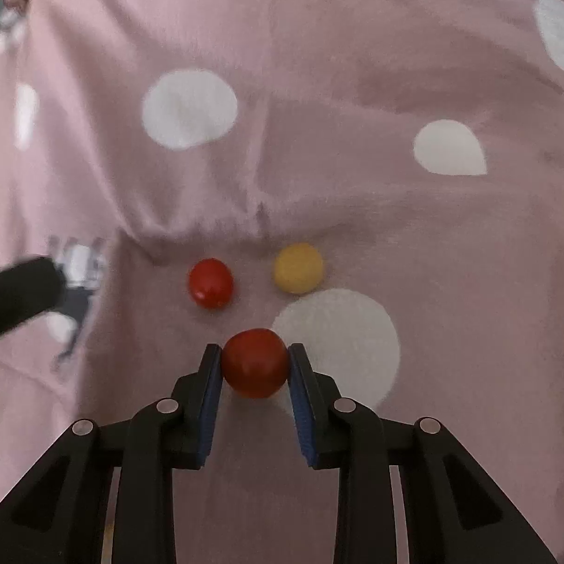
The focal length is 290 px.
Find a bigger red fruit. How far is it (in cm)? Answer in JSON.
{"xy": [255, 361], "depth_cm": 10.7}
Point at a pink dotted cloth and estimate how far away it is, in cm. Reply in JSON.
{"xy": [428, 121], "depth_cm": 16.4}
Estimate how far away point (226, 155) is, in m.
0.165
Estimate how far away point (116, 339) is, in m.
0.144
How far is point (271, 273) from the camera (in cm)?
16.1
